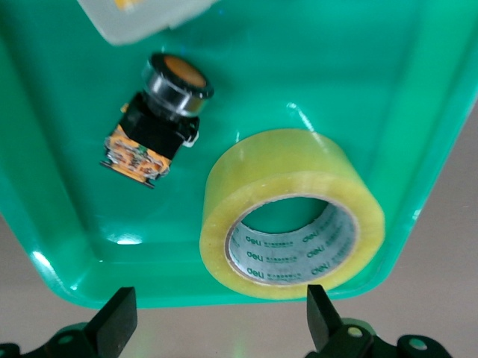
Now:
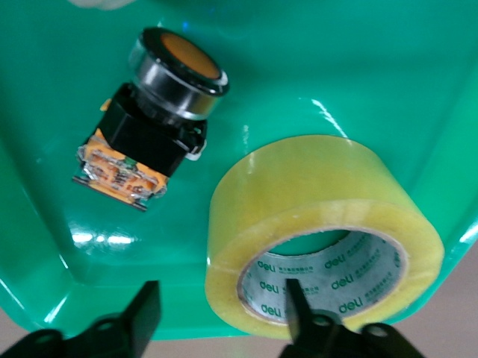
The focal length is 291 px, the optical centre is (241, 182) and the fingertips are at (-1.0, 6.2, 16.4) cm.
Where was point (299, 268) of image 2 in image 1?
[281, 243]
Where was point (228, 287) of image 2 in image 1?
[218, 247]
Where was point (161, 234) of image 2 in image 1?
[166, 214]
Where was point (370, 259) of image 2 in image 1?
[336, 231]
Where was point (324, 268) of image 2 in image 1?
[302, 242]
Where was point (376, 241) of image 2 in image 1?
[338, 214]
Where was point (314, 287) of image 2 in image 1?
[293, 257]
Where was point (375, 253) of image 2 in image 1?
[339, 225]
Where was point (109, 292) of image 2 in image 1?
[122, 268]
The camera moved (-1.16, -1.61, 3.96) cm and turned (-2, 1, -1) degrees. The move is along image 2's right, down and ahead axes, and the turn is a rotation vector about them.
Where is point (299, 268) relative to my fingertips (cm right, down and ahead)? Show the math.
Match in image 1: (281, 243)
Lens distortion: small
Corrected for the turn = (281, 243) rotated by (2, -1, 1) degrees = (275, 233)
Parallax in y = 233 - 268 = -35 px
Pixels from centre = 233 - 182 = 51 px
Depth = (focal length × move down - pixels from centre × move ahead) / parallax = (291 × (-1.61) - 51 × 3.96) / (-35) = (-468.51 - 201.96) / (-35) = -670.47 / (-35) = 19.2 cm
Right of the camera = (x - centre x) × depth / focal length = (299 - 241) × 19.2 / 291 = 3.8 cm
Down from the camera = (y - centre y) × depth / focal length = (268 - 182) × 19.2 / 291 = 5.7 cm
From the fingertips = (right, down, depth) - fingertips = (3.8, 5.7, 19.2) - (-1.0, 6.2, 16.4) = (4.8, -0.5, 2.8) cm
Is that point where the fingertips would close? no
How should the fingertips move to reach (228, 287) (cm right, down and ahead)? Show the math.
Match in image 1: (218, 247)
Lens distortion: small
Corrected for the turn = (218, 247) rotated by (2, -1, 1) degrees = (212, 236)
Parallax in y = 236 - 287 = -51 px
Pixels from centre = 236 - 182 = 54 px
Depth = (focal length × move down - pixels from centre × move ahead) / parallax = (291 × (-1.61) - 54 × 3.96) / (-51) = (-468.51 - 213.84) / (-51) = -682.35 / (-51) = 13.4 cm
Right of the camera = (x - centre x) × depth / focal length = (228 - 241) × 13.4 / 291 = -0.6 cm
Down from the camera = (y - centre y) × depth / focal length = (287 - 182) × 13.4 / 291 = 4.8 cm
From the fingertips = (right, down, depth) - fingertips = (-0.6, 4.8, 13.4) - (-1.0, 6.2, 16.4) = (0.4, -1.4, -3.0) cm
Is that point where the fingertips would close? maybe
